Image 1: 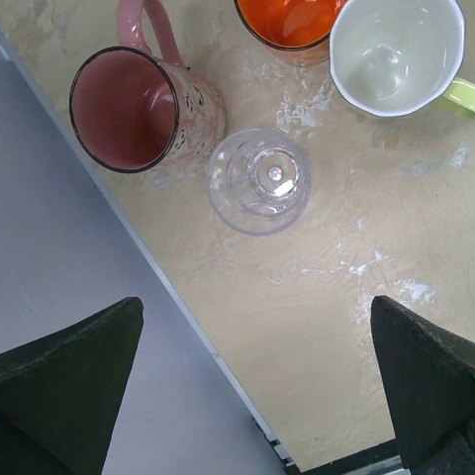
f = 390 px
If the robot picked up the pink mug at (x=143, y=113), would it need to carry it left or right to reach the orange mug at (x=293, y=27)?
Right.

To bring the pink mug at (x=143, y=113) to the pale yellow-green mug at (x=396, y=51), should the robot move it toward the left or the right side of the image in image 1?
Right.

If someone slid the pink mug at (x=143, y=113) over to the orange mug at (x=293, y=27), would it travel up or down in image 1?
Up.

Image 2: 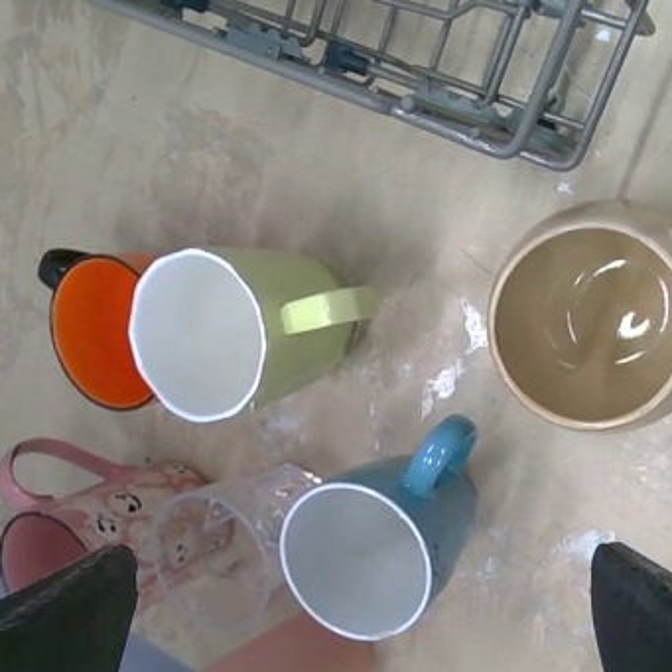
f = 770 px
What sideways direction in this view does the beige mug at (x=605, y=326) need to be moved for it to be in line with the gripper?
Left.

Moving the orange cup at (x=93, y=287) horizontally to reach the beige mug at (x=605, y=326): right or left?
Right.

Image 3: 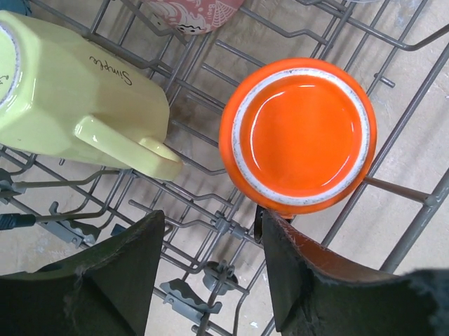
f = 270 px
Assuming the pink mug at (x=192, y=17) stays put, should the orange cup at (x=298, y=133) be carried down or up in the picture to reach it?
Up.

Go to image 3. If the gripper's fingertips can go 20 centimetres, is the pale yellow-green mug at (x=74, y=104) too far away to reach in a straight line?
Nope.

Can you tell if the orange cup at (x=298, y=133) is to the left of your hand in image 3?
Nope.

